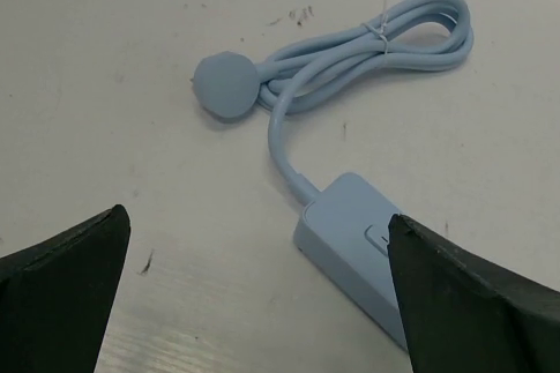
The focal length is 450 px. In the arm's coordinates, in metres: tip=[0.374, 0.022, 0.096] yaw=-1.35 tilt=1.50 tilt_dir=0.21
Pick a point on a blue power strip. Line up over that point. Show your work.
Blue power strip: at (359, 253)
Where the gripper would land: (231, 305)
Error right in the picture ≈ 0.057 m
Error up in the picture ≈ 0.020 m
Picture right, in the arm's axes = (cos(yaw), sin(yaw)) = (cos(-1.35), sin(-1.35)) = (0.219, -0.976)
Picture up, in the arm's axes = (-sin(yaw), cos(yaw)) = (0.976, 0.219)
Move = error right × picture right + error up × picture up = 0.057 × (0.219, -0.976) + 0.020 × (0.976, 0.219) = (0.032, -0.051) m
Target = tip + move = (0.374, 0.022) + (0.032, -0.051) = (0.406, -0.029) m
Length of the move = √(0.032² + (-0.051)²) = 0.060 m
Already lined up (within 0.02 m)? 0.060 ≥ 0.02, so no
